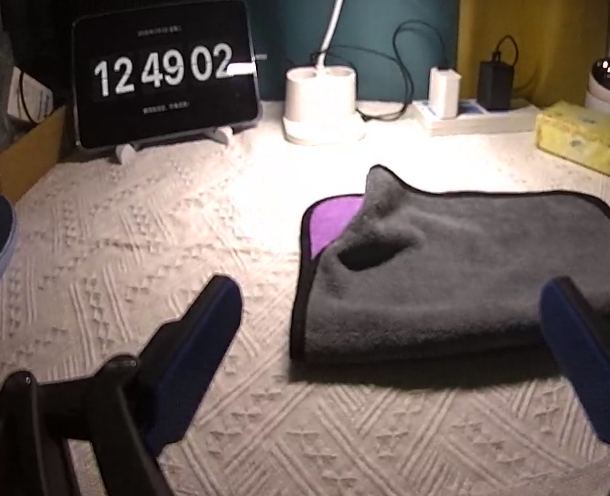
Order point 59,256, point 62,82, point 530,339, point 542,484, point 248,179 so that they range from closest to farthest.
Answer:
point 542,484
point 530,339
point 59,256
point 248,179
point 62,82

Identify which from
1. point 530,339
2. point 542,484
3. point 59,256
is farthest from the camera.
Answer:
point 59,256

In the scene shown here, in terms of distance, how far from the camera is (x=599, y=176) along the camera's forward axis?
394 mm

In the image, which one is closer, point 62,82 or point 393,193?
point 393,193

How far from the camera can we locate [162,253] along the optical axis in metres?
0.34

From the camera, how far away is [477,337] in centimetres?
23.2

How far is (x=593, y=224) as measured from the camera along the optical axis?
0.31 metres

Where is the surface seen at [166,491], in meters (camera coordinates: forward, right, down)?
(0.056, -0.024, 0.040)

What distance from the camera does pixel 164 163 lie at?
460 millimetres

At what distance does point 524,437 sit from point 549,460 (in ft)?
0.07

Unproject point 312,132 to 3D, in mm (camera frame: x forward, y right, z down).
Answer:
(497, 8, -142)

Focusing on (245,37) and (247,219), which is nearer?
(247,219)

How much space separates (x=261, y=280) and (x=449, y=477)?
0.629 feet

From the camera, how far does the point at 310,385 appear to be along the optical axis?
24.1 centimetres

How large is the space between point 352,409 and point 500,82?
464 mm

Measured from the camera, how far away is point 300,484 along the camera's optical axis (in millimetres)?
191

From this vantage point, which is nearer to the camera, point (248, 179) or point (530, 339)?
point (530, 339)

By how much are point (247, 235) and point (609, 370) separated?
0.31 metres

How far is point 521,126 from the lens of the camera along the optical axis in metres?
0.50

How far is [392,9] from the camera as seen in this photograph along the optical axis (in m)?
0.47

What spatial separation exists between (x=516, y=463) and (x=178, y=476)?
0.595 feet

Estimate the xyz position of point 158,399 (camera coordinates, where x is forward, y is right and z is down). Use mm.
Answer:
(77, -31, 32)

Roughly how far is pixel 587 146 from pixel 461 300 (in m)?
0.31
